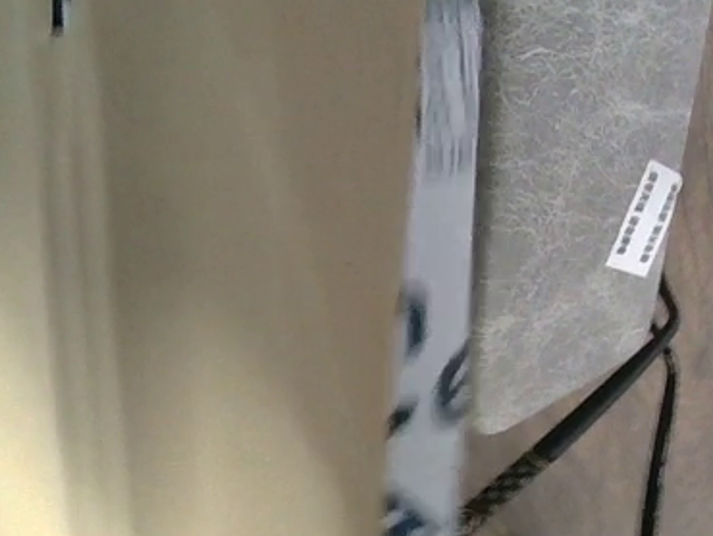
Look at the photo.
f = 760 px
Tell me whether the surface at (x=690, y=184) is closer to the camera than the surface at (x=78, y=351). Reply YES or NO. NO
How far away from the viewer does the surface at (x=530, y=49) sit? Give it in centimetres. 13.0 centimetres
Can you estimate how far the surface at (x=521, y=58) is from the surface at (x=690, y=184)? Give it in centimetres. 14.6 centimetres
I'd like to know the distance between the surface at (x=78, y=351) and the surface at (x=26, y=241). Give it in centimetres. 2.2 centimetres
What's the camera depth reading for the surface at (x=521, y=58)? Give it in centimetres. 12.9 centimetres
